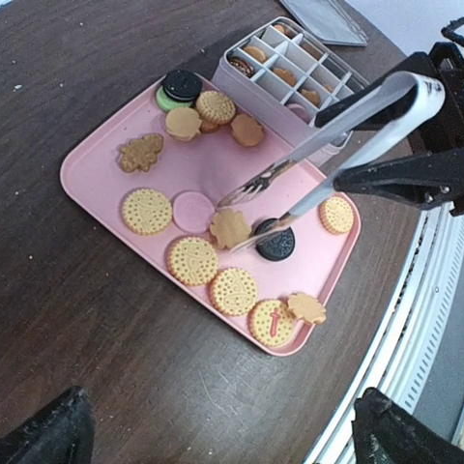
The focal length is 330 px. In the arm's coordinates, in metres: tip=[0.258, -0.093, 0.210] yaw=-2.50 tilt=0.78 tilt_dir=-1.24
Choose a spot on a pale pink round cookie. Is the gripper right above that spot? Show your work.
Pale pink round cookie: at (193, 208)
Spot straight below the gripper: (158, 365)
Gap right in the image ≈ 0.026 m
Gap up in the image ≈ 0.154 m
Image right, in the arm's axes = (cos(yaw), sin(yaw)) = (cos(-2.50), sin(-2.50)) = (-0.801, -0.598)
Image up, in the arm's axes = (-sin(yaw), cos(yaw)) = (0.598, -0.801)
Move = gap right × image right + gap up × image up = 0.026 × (-0.801, -0.598) + 0.154 × (0.598, -0.801) = (0.071, -0.139) m
Target = tip + move = (0.258, -0.093) + (0.071, -0.139) = (0.329, -0.232) m
Distance to move = √(0.071² + (-0.139)²) = 0.156 m
Lined up (within 0.02 m)? 0.156 ≥ 0.02, so no
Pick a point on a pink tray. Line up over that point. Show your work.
Pink tray: at (210, 164)
Spot straight below the gripper: (158, 365)
Gap right in the image ≈ 0.043 m
Gap up in the image ≈ 0.210 m
Image right, in the arm's axes = (cos(yaw), sin(yaw)) = (cos(-2.50), sin(-2.50)) = (-0.801, -0.598)
Image up, in the arm's axes = (-sin(yaw), cos(yaw)) = (0.598, -0.801)
Move = gap right × image right + gap up × image up = 0.043 × (-0.801, -0.598) + 0.210 × (0.598, -0.801) = (0.091, -0.194) m
Target = tip + move = (0.258, -0.093) + (0.091, -0.194) = (0.349, -0.287) m
Distance to move = √(0.091² + (-0.194)²) = 0.214 m
Lined up already (within 0.02 m)? 0.214 ≥ 0.02, so no
